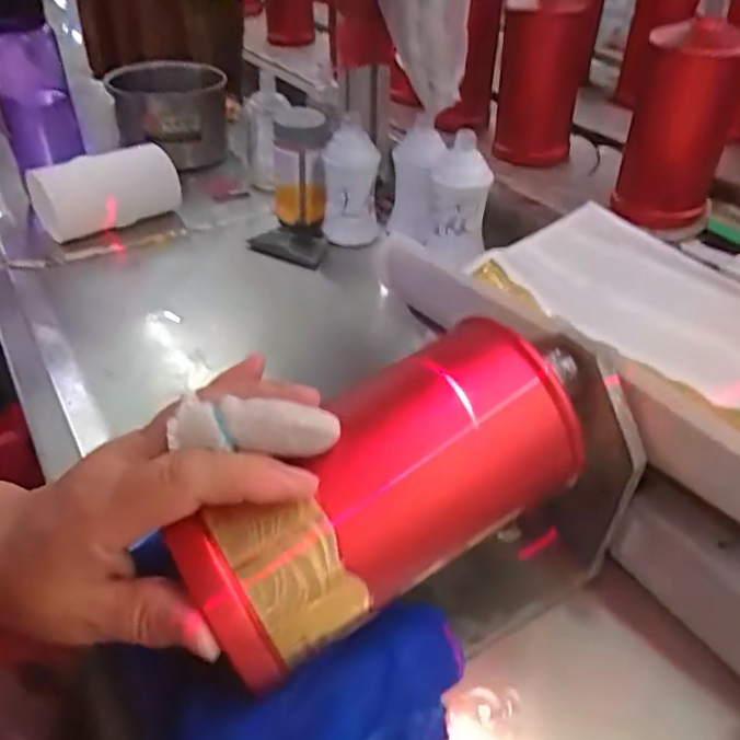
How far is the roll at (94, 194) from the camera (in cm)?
67.4
